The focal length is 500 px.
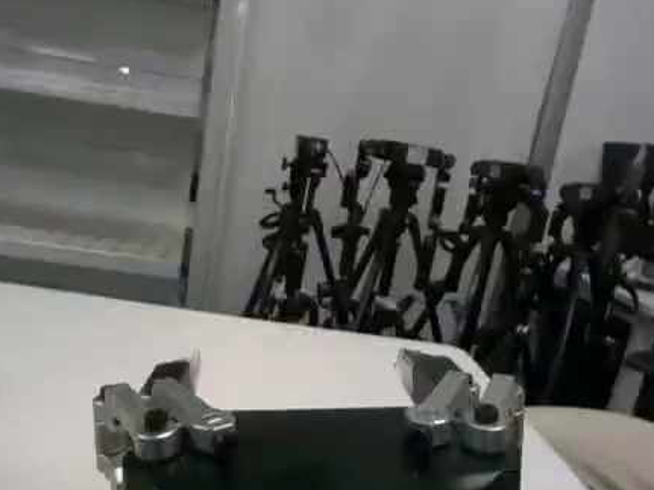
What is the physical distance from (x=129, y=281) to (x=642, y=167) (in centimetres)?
157.8

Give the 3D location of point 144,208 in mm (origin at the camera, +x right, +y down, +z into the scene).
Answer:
(-541, -107, 1456)

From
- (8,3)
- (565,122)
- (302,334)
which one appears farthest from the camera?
(565,122)

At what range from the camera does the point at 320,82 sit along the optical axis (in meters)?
1.62

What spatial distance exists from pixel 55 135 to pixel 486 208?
121.9 cm

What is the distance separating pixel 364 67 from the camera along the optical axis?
1634 millimetres

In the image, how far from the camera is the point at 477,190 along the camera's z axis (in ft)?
4.89

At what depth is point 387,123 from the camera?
5.519 ft

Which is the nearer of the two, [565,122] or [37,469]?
[37,469]

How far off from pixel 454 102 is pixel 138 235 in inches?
43.16

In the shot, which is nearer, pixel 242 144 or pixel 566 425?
pixel 566 425

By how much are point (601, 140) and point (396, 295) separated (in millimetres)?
969

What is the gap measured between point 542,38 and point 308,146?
3.406ft

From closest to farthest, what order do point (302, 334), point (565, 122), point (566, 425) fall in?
1. point (302, 334)
2. point (566, 425)
3. point (565, 122)

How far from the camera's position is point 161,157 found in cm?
143.4

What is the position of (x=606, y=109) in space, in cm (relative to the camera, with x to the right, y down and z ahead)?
(95.0, -46.0, 179.0)

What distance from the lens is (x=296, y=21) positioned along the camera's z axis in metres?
1.57

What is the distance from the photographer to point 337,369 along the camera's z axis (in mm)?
585

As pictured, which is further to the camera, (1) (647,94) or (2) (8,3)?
(1) (647,94)

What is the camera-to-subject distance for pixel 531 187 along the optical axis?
1.22 m

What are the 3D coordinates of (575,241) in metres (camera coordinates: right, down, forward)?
(0.675, -0.007, 1.416)

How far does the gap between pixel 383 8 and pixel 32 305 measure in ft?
4.62

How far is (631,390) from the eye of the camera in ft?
4.50
